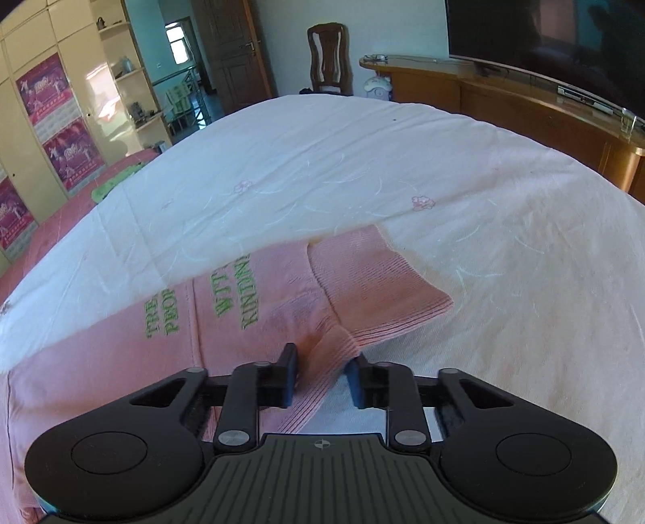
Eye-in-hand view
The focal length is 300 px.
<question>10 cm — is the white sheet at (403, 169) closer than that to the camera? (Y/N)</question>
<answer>N.</answer>
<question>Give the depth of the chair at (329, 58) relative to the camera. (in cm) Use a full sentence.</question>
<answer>The z-distance from the camera to the chair at (329, 58) is 172 cm.</answer>
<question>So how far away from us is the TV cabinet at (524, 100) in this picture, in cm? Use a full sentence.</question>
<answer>Measured from the camera, the TV cabinet at (524, 100) is 79 cm away.</answer>
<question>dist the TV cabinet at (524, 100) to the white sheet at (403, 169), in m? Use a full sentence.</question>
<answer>A string stretched from the TV cabinet at (524, 100) to the white sheet at (403, 169) would measure 1.02 m.</answer>
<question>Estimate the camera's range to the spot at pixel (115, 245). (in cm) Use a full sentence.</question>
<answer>The camera is separated from the spot at pixel (115, 245) by 31 cm.</answer>
